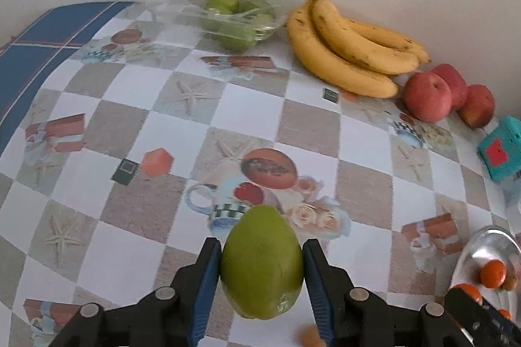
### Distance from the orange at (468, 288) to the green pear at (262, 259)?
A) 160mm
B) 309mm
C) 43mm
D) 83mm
A) 160mm

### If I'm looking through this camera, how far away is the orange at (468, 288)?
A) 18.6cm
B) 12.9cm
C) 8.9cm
B) 12.9cm

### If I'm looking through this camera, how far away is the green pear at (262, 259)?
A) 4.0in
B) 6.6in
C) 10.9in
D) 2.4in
A) 4.0in

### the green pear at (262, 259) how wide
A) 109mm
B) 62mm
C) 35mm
C) 35mm

